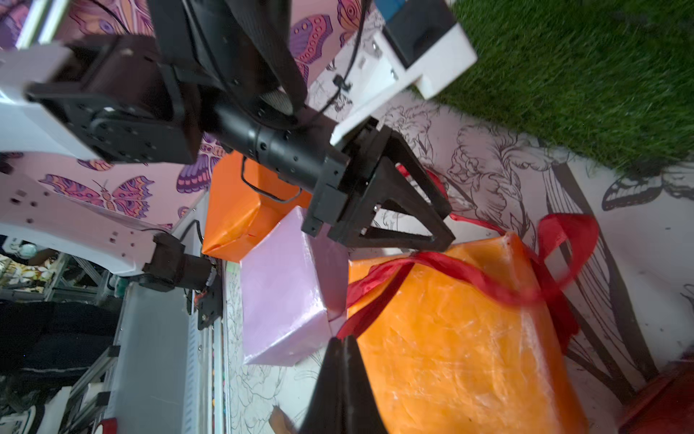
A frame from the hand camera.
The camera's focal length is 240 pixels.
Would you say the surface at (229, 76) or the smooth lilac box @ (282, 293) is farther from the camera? The smooth lilac box @ (282, 293)
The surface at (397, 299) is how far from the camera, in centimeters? 18.4 centimeters
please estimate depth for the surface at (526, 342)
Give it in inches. 5.4 inches
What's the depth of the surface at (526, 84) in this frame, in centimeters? 25.4 centimeters
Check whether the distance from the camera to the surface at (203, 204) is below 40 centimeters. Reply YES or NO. NO
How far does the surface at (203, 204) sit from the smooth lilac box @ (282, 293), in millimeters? 569 millimeters
